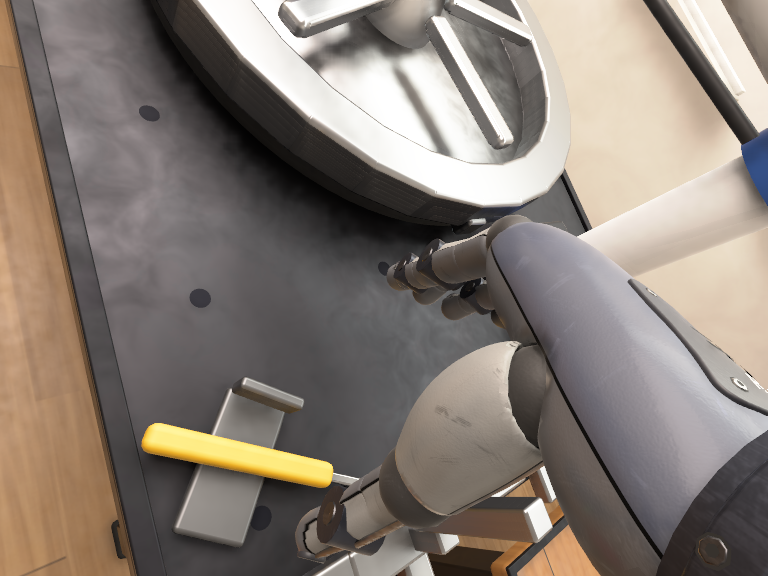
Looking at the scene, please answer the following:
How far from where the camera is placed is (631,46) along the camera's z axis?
2.387m

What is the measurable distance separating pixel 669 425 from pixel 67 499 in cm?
137.5

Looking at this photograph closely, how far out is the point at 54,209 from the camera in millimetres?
525

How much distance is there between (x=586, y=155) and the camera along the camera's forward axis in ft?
8.697

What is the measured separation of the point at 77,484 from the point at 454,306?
4.139ft

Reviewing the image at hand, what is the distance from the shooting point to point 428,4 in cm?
86.1

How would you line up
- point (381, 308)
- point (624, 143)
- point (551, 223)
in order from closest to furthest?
point (381, 308), point (551, 223), point (624, 143)

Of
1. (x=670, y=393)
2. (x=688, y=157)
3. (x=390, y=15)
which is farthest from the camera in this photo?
(x=688, y=157)

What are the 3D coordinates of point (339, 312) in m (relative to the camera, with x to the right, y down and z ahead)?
(-0.068, 0.037, 0.686)

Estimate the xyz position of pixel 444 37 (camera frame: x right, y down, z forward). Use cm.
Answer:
(11.5, -47.6, 85.8)

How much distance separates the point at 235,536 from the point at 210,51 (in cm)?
60.2

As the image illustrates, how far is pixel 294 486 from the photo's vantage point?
559 millimetres

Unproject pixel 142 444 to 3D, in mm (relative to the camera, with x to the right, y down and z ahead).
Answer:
(-246, 159, 459)

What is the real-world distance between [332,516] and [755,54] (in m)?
0.807

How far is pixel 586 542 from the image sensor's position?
7.6 centimetres

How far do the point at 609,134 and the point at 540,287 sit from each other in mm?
2859

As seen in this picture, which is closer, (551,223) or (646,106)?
(551,223)

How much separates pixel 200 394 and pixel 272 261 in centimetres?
21.0

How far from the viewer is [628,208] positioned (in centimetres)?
251.8

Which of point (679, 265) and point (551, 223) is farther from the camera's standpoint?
point (679, 265)

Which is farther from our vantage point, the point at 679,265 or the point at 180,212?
the point at 679,265

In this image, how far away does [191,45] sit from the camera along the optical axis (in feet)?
2.026

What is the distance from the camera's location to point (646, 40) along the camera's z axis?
2330 mm
